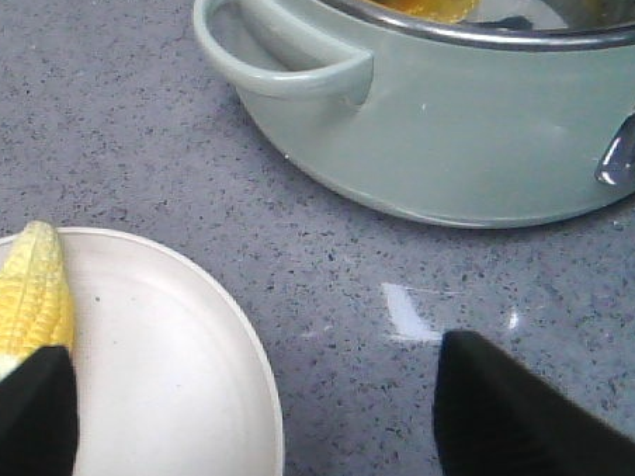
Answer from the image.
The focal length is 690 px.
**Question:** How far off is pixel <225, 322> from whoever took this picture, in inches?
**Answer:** About 11.6 inches.

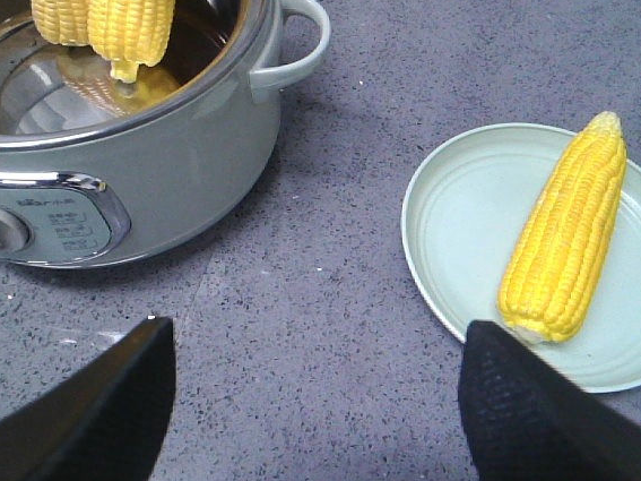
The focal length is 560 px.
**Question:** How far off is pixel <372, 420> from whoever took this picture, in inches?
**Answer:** About 13.0 inches.

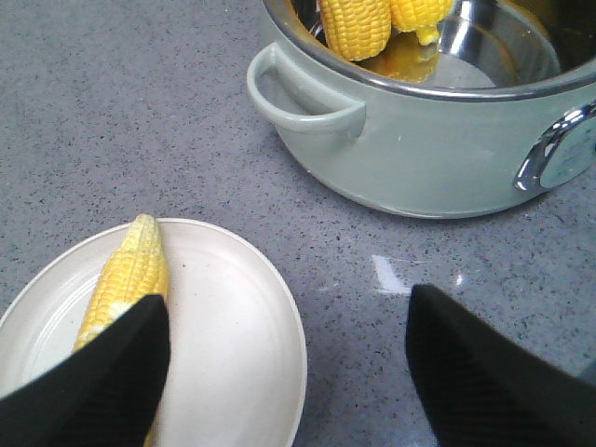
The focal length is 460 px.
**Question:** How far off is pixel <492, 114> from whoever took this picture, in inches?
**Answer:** About 8.9 inches.

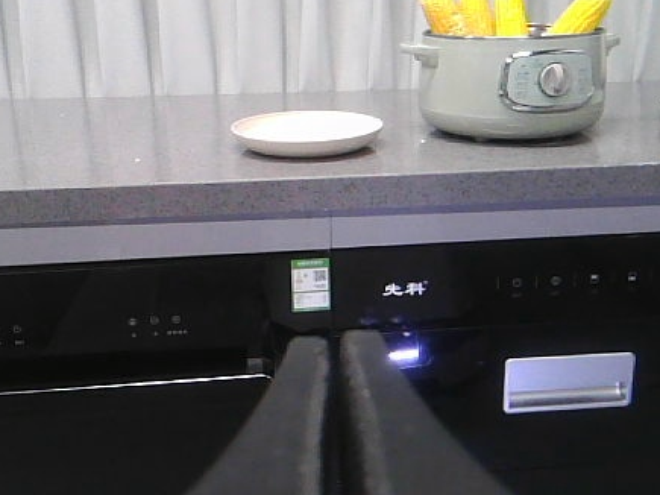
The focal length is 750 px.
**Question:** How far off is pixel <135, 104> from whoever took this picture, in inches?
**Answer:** About 50.7 inches.

